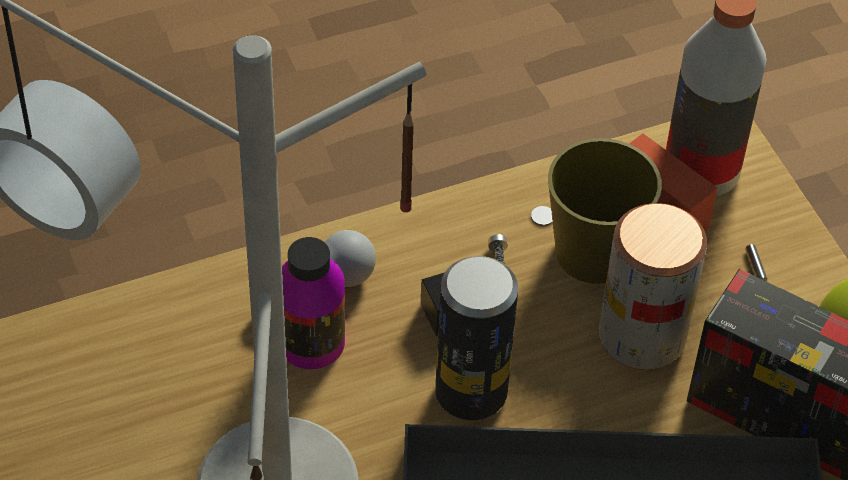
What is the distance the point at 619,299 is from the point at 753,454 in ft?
0.478

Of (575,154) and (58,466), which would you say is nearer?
(58,466)

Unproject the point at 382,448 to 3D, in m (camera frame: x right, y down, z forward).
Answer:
(-0.030, 0.150, 1.436)

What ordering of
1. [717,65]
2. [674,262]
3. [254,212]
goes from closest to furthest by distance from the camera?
[254,212] → [674,262] → [717,65]

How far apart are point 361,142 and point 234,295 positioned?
1.088 meters

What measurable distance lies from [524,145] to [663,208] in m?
1.176

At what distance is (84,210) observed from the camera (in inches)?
51.72

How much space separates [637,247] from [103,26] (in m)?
1.464

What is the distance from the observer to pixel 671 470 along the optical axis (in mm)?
1427

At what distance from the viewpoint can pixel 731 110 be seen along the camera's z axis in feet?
4.960

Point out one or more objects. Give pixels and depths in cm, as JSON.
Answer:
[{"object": "can", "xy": [651, 285], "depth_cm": 140.1}, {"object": "cup", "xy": [598, 195], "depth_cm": 154.7}]

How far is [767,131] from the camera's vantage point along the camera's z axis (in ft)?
8.603

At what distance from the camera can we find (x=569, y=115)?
2.631 metres

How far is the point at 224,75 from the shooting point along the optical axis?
2660 mm

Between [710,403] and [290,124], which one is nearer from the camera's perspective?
[710,403]

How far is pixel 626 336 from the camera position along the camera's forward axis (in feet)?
4.776

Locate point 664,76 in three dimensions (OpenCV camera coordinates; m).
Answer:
(0.322, -0.219, 2.679)

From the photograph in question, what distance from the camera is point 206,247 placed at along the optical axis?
97.52 inches
